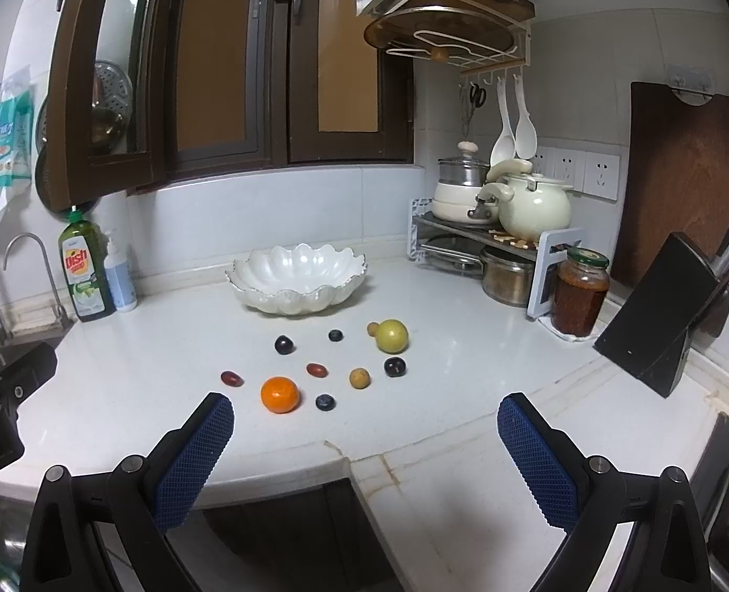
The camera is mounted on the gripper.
Can you see whether the orange mandarin at (280,394) or the jar at (579,292) is farther from the camera?

jar

Can you see whether the spot at (291,109) or the green round fruit at (391,335) is farther from the camera?

spot at (291,109)

Can you see whether the spot at (479,477) or the spot at (617,143) is farther from the camera?

spot at (617,143)

Can you see whether the spot at (121,280) or the blueberry at (325,402) is farther from the camera?

spot at (121,280)

Can you see whether the spot at (573,345) or the spot at (107,398) is farther from the camera?

spot at (573,345)

Estimate, in the real 3D scene, the distance from the orange mandarin at (280,394) to the blueberry at (325,402). (Unit: inches) Number only.

2.1

